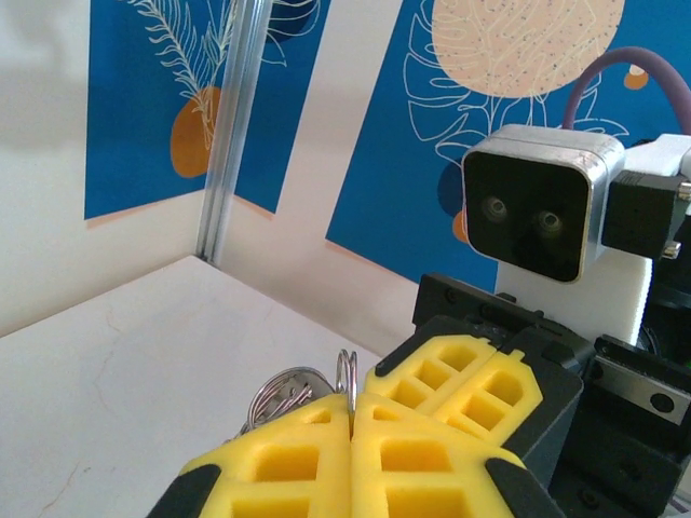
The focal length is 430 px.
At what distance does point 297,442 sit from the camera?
7.2cm

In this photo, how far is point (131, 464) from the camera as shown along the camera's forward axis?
445 mm

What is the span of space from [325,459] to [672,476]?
0.12 m

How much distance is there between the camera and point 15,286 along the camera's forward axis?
0.54 metres

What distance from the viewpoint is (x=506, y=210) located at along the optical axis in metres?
0.14

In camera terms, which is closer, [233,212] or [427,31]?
[427,31]

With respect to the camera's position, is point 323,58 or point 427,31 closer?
point 427,31

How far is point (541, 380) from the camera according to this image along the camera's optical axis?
0.12 m

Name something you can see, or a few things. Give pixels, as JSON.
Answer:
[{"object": "thin wire ring", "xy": [346, 372]}]

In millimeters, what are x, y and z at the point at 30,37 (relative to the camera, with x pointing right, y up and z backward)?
(-326, 228, -435)

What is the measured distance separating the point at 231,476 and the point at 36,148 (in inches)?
22.40

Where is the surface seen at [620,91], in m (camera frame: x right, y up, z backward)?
(0.356, 0.217, -0.545)

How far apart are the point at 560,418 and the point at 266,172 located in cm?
73.5

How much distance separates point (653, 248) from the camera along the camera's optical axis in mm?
118

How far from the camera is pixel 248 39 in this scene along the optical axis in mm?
698

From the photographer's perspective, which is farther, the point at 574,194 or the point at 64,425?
the point at 64,425

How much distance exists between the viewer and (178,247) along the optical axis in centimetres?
81.2

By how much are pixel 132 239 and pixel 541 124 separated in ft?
2.13
